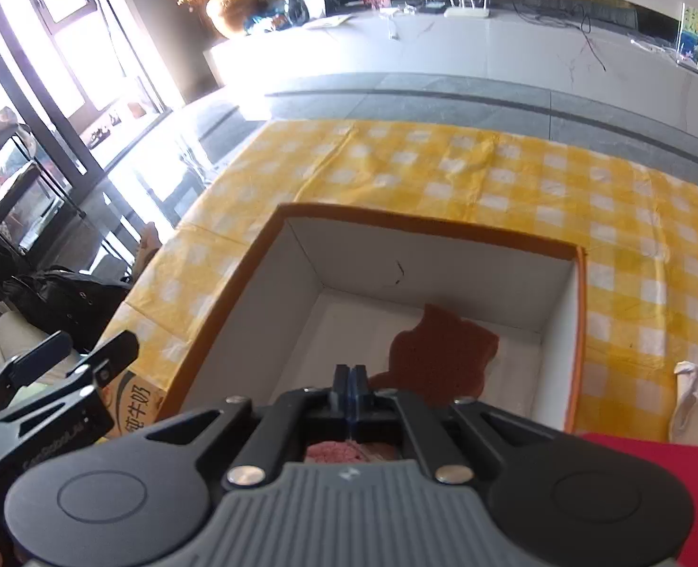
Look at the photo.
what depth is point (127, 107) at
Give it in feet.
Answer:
roughly 7.3 ft
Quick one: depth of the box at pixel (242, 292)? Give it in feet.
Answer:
roughly 0.8 ft
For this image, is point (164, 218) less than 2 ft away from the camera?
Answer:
no
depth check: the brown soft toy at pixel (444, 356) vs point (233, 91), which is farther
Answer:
point (233, 91)
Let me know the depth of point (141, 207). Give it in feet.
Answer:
roughly 4.5 ft
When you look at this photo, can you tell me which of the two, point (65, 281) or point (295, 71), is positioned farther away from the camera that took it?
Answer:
point (295, 71)
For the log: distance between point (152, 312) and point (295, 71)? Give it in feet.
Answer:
roughly 5.9 ft
